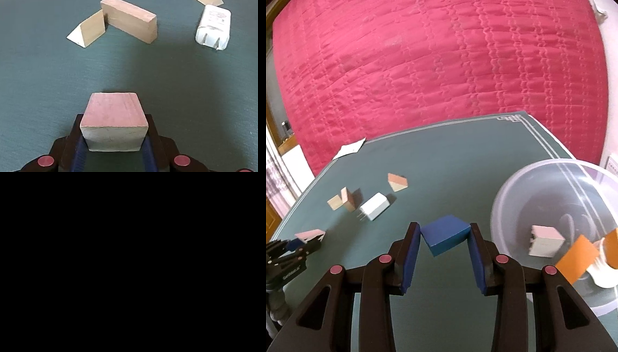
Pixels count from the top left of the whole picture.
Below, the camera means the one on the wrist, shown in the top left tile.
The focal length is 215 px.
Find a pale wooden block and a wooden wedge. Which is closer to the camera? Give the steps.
Pale wooden block: pixel (113, 120), depth: about 9.8 cm
Wooden wedge: pixel (88, 30), depth: about 19.3 cm
Depths: 9.8 < 19.3
Closer: pale wooden block
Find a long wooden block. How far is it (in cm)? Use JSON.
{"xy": [130, 18], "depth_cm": 18.9}
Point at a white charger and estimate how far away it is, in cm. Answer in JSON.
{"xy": [213, 32], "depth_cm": 17.5}
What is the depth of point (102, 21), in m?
0.20
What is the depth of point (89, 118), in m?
0.10
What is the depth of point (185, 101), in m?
0.15
